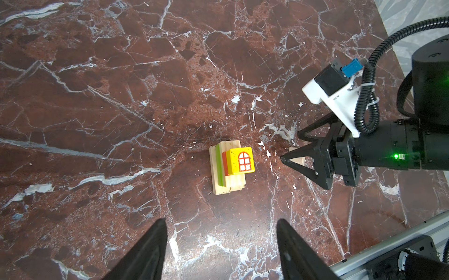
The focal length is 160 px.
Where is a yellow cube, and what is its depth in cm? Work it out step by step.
Position in the image: (239, 155)
Edge pixels: (238, 148), (241, 173)
Apparent size = sqrt((241 - 238)^2 + (173 - 148)^2) = 25 px
Physical size: about 2.9 cm
Distance = focal length * physical size / apparent size = 160 * 2.9 / 25 = 18.6 cm
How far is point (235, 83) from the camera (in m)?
0.334
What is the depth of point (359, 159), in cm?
21.2
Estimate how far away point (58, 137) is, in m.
0.241
